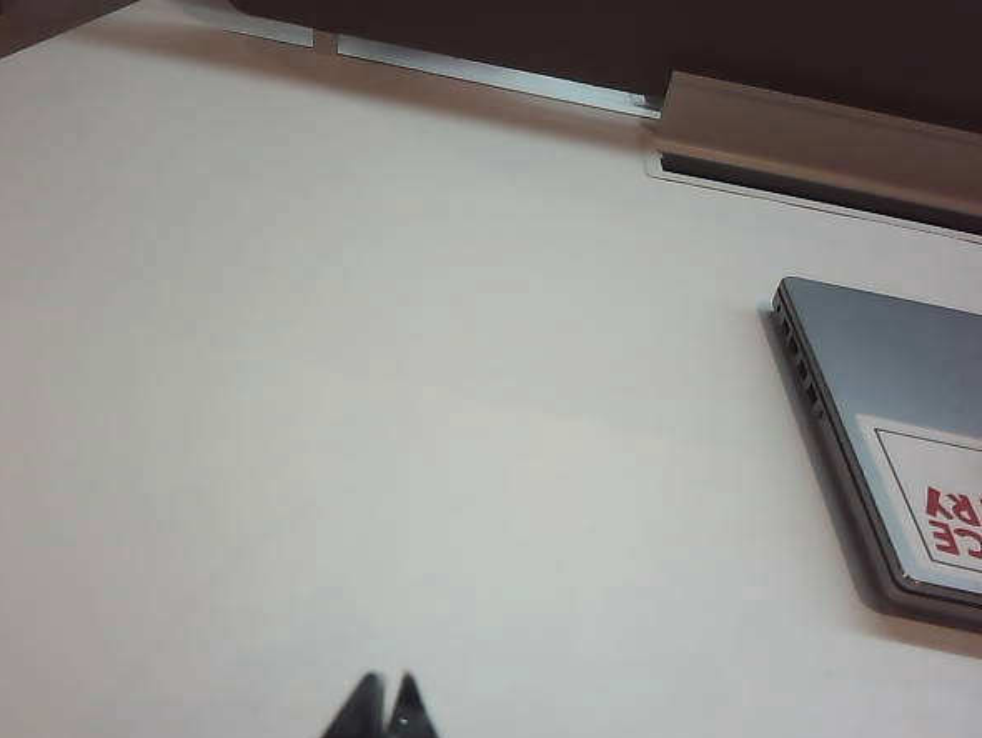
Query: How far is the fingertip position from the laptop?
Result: 36.3 cm
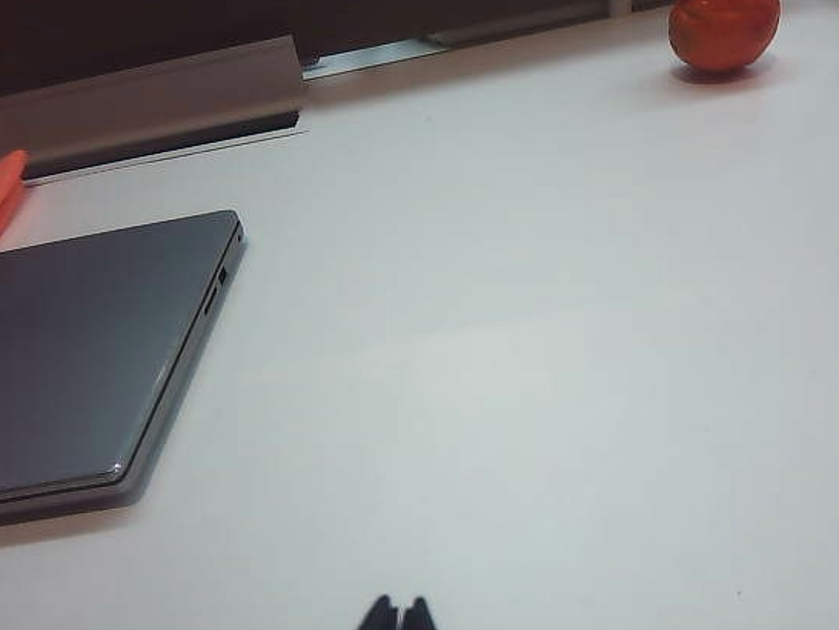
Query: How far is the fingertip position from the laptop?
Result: 33.6 cm
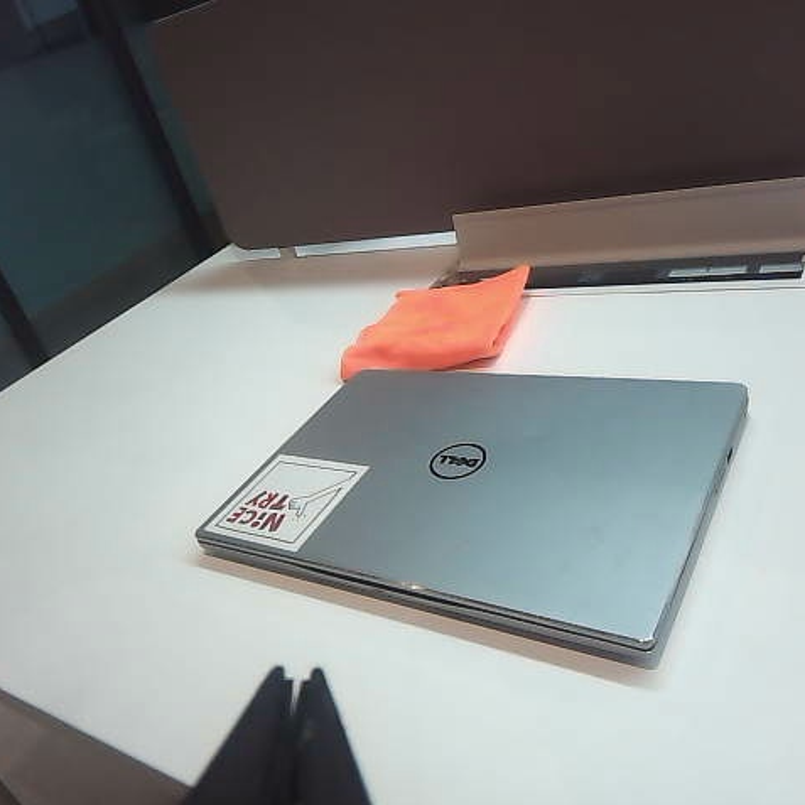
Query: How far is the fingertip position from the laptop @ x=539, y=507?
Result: 38.5 cm
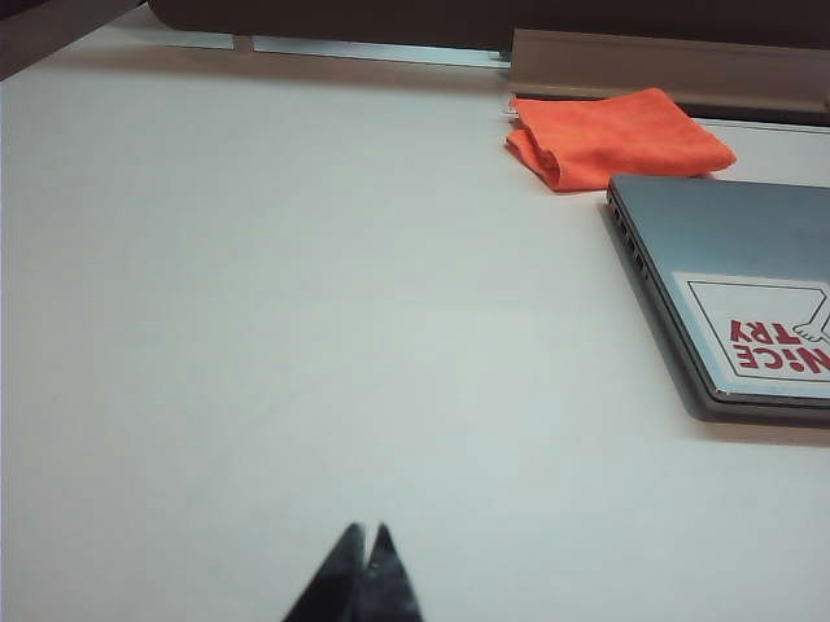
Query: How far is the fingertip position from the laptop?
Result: 33.8 cm
